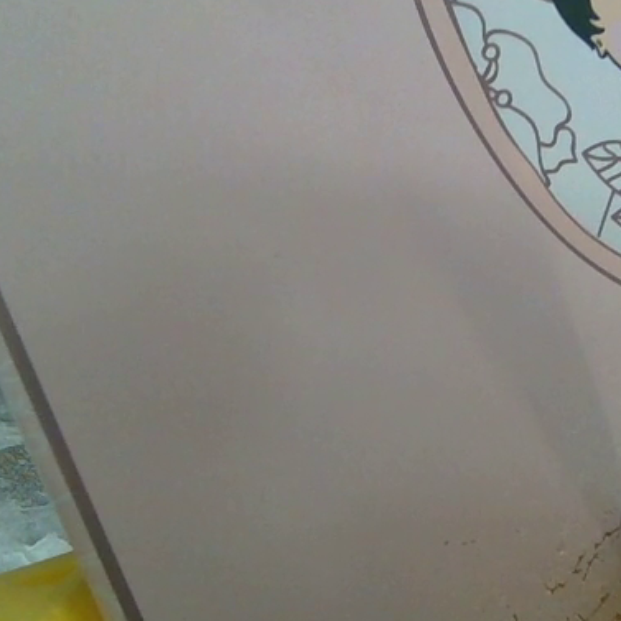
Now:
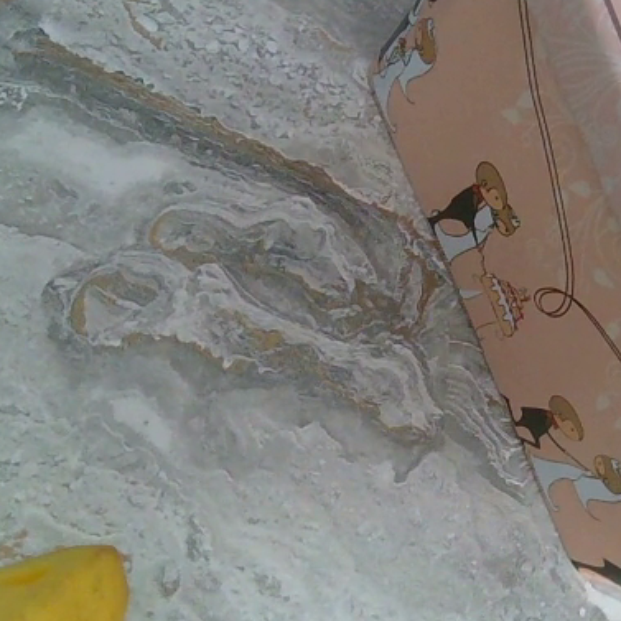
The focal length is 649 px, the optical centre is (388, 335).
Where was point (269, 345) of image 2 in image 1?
out of view
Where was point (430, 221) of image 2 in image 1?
hidden
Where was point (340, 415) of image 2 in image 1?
hidden
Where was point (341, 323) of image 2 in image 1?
hidden
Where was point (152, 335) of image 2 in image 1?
out of view
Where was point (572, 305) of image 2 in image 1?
hidden
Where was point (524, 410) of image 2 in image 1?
hidden
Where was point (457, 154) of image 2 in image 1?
hidden
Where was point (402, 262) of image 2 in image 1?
hidden
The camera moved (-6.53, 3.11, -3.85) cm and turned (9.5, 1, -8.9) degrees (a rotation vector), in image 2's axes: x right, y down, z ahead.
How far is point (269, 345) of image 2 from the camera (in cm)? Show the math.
Match in image 1: out of view, so can't triangulate
Depth by eye ~ 16.8 cm
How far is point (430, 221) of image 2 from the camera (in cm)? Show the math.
Match in image 1: hidden, so can't triangulate
Depth by eye ~ 18.9 cm
